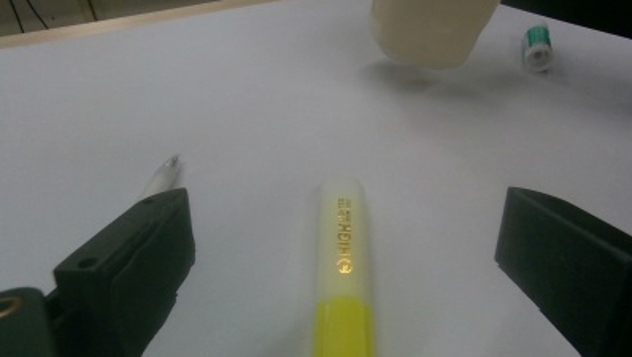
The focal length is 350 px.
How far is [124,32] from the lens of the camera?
0.367 metres

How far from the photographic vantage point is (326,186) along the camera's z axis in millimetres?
201

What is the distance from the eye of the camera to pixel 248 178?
0.219 metres

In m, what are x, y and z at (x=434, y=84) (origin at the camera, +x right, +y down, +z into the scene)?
(0.112, -0.089, 0.330)

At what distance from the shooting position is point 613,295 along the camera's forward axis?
2.43 inches

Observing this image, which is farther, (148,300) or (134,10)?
(134,10)

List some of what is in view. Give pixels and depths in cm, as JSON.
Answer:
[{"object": "cup", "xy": [435, 27], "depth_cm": 26.4}, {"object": "yellow highlighter", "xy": [340, 253], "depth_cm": 16.5}]

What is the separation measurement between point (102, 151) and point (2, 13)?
126.3 cm

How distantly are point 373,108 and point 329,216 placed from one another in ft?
0.459

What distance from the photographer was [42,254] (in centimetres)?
17.0

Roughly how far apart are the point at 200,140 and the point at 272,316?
140 mm

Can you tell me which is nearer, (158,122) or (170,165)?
(170,165)

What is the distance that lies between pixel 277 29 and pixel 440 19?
206 mm

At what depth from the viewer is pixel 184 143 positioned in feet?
0.787

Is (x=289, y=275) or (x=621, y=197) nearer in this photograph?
(x=289, y=275)

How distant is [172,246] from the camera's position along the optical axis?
77 mm

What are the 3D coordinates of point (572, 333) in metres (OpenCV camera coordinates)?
(0.052, 0.032, 0.070)

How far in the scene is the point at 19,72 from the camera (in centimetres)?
29.4
